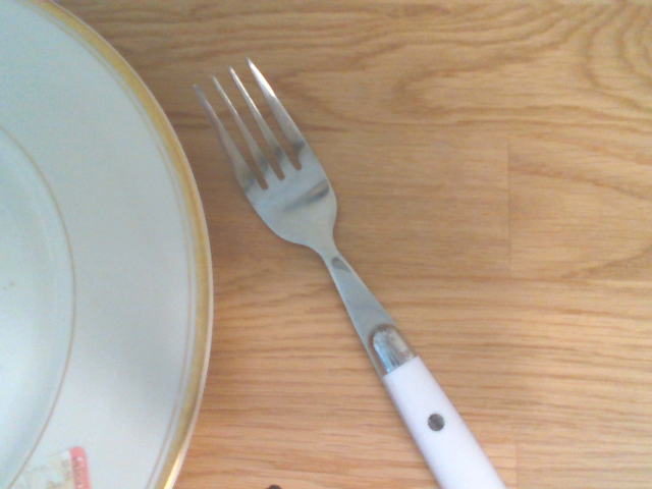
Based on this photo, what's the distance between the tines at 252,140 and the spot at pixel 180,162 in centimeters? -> 3.5
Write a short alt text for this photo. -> A fork with a white handle lies on a wooden surface beside a pale plate with a gold rim.
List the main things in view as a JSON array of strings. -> ["plate", "fork", "wooden surface"]
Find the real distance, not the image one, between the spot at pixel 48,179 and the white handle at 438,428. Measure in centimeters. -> 14.9
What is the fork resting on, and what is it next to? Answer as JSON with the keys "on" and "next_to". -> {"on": "wooden surface", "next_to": "plate"}
